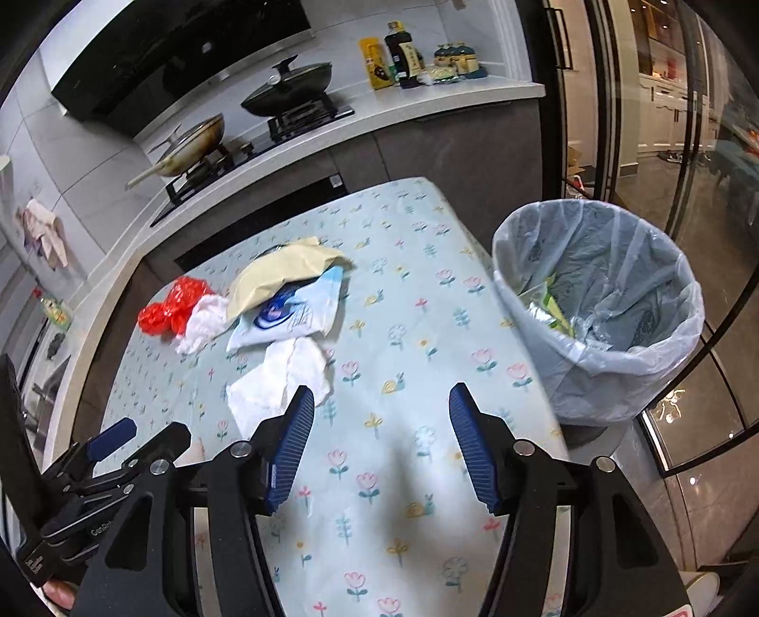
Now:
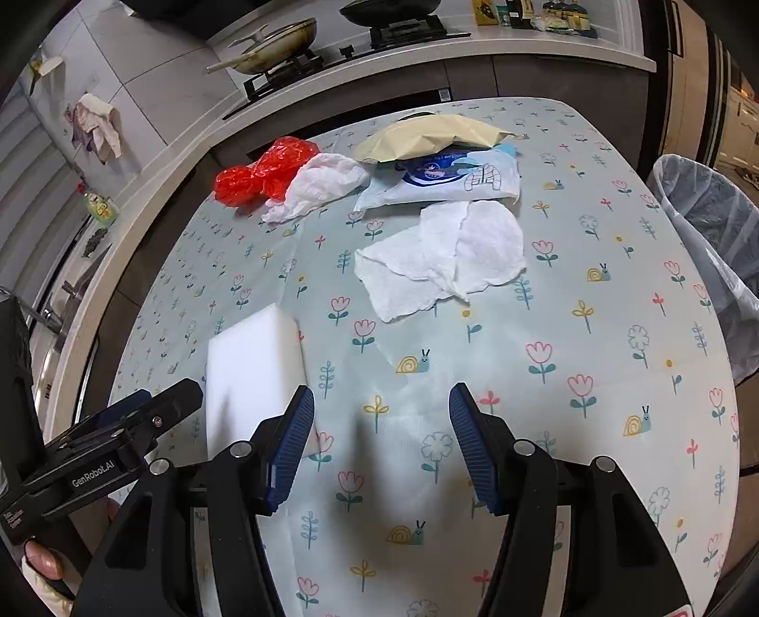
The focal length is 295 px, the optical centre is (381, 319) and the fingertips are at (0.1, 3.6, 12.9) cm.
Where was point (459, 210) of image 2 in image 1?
[287, 347]
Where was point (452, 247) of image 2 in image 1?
[283, 380]
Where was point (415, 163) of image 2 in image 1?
[261, 306]
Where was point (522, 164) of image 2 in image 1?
[353, 280]
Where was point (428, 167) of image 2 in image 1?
[270, 308]
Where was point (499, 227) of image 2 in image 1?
[310, 361]
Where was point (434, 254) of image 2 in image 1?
[271, 387]
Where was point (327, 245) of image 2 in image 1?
[215, 377]
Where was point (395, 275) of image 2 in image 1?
[251, 404]
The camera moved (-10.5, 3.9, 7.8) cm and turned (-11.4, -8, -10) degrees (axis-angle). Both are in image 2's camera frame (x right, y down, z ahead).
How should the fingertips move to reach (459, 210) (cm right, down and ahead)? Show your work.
Match in image 1: (287, 347)
Lens distortion: too large to triangulate
Estimated depth ≈ 19.7 cm
Right of the camera ≈ 5.6 cm
Down from the camera ≈ -7.9 cm
Offset = (right, down, depth) - fingertips = (5.6, -7.9, 19.7) - (0.1, 3.6, 12.9) = (5.5, -11.5, 6.8) cm
Between the fingers? no
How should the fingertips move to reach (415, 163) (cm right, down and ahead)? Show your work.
Match in image 1: (261, 306)
Lens distortion: too large to triangulate
Estimated depth ≈ 22.7 cm
Right of the camera ≈ 2.9 cm
Down from the camera ≈ -13.3 cm
Offset = (right, down, depth) - fingertips = (2.9, -13.3, 22.7) - (0.1, 3.6, 12.9) = (2.8, -16.9, 9.8) cm
Between the fingers? no
